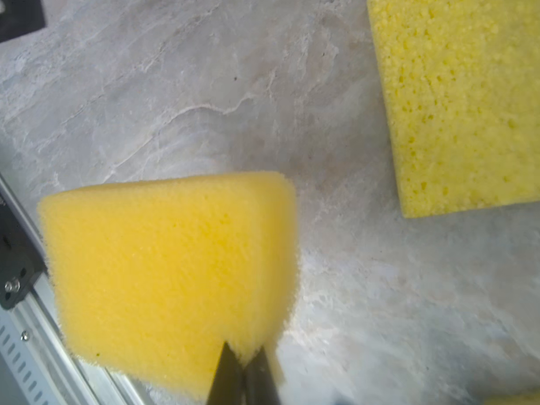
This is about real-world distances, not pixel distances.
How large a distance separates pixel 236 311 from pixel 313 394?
162mm

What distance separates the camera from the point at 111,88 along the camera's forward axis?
236mm

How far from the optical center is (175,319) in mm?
96

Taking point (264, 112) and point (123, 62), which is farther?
point (123, 62)

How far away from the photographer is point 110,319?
0.356ft

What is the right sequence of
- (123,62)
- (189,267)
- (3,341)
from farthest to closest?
(3,341)
(123,62)
(189,267)

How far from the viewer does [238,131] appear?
20.9 cm

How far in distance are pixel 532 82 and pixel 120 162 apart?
0.881 ft

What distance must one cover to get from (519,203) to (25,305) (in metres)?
0.411

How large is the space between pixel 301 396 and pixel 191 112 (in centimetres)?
20.6

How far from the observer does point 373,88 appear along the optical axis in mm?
184

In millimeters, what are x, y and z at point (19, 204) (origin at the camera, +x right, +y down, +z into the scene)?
(-254, 1, 278)

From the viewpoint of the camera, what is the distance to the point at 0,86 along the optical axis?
0.898 feet

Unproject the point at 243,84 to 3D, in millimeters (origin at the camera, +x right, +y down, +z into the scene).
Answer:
(-20, -79, 205)

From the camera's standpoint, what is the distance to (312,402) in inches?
8.36

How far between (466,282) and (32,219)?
36.0 cm

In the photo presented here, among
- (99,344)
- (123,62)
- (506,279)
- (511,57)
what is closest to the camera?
(99,344)

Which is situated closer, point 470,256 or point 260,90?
point 470,256

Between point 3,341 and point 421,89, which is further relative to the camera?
point 3,341

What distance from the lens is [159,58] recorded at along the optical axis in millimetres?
221

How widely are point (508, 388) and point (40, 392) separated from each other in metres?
0.388

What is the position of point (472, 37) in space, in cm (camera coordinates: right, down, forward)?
(10.1, -7.8, 15.5)

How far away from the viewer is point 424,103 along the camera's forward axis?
164 millimetres
